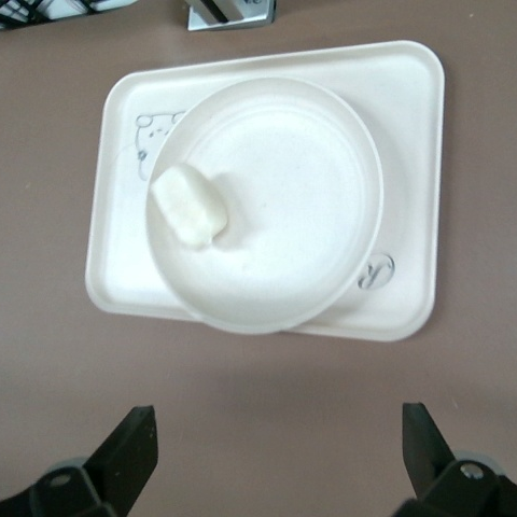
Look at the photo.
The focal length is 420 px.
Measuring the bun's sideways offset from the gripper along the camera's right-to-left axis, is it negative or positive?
positive

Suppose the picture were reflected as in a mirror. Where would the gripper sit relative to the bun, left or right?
left

